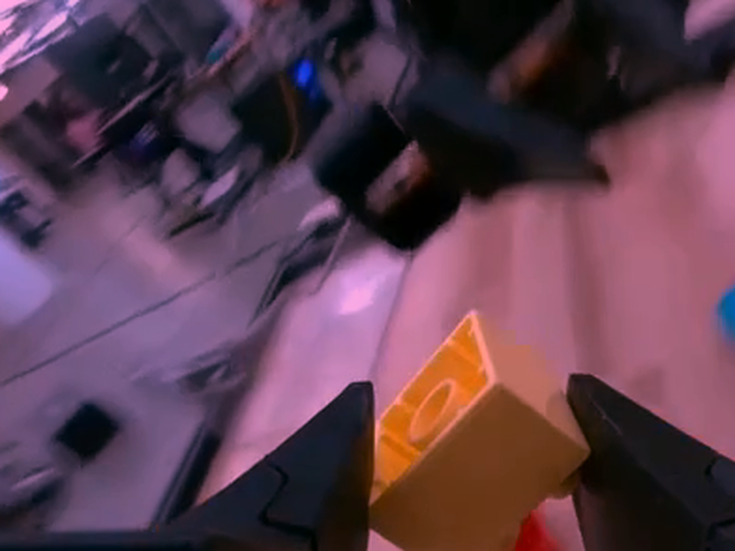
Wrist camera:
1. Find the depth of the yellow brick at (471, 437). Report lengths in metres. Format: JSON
{"answer_m": 0.08}
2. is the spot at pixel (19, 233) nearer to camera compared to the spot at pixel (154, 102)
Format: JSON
{"answer": false}
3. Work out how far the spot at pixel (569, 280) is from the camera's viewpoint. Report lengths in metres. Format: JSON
{"answer_m": 0.40}
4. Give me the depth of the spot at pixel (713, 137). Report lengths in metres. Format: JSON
{"answer_m": 0.42}
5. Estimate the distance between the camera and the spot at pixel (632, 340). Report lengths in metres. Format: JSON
{"answer_m": 0.33}
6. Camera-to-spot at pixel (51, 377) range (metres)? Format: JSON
{"answer_m": 3.93}
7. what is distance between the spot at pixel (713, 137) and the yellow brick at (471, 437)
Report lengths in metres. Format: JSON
{"answer_m": 0.42}
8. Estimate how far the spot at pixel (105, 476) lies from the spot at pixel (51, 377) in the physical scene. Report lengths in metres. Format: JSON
{"answer_m": 1.65}
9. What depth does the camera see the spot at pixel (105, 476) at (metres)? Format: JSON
{"answer_m": 2.56}
